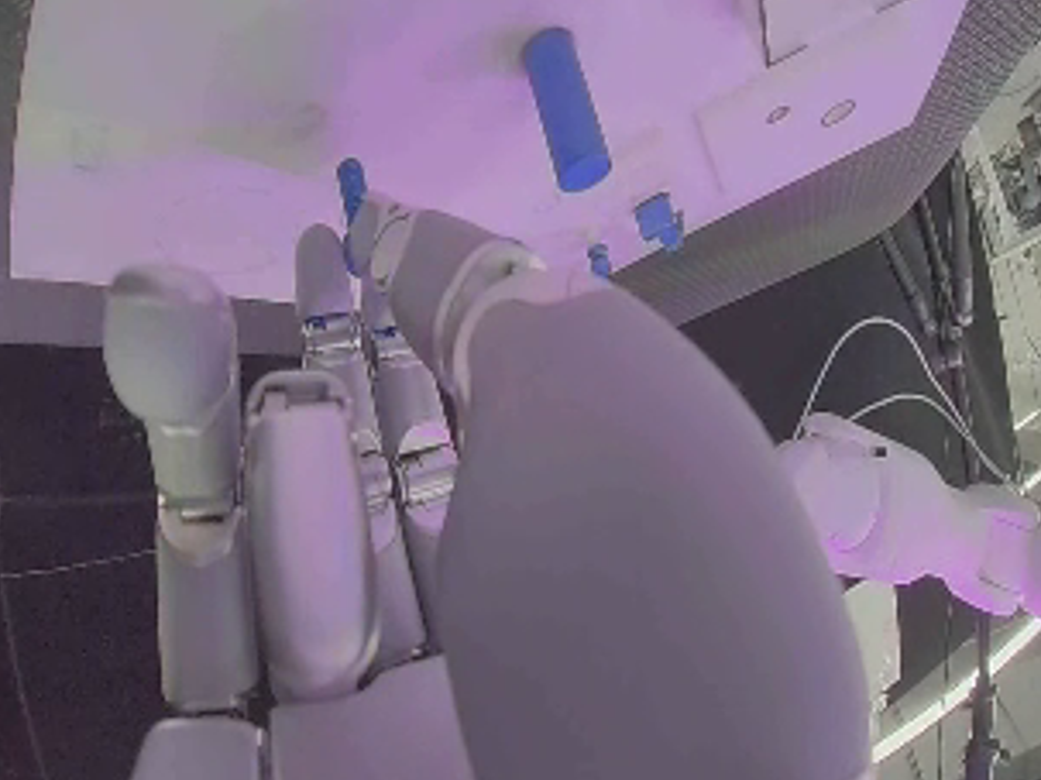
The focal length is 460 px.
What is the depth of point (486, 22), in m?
0.130
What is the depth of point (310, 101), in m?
0.137
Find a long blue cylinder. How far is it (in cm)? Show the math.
Location: (568, 118)
Opposite edges: (543, 29), (589, 187)
Size in pixels = sqrt((589 - 543)**2 + (187 - 29)**2) = 165 px
Actual size ~ 4.3 cm
Distance from the camera = focal length * actual size / size in pixels = 460 * 4.3 / 165 = 12.0 cm
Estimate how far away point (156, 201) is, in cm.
14.5
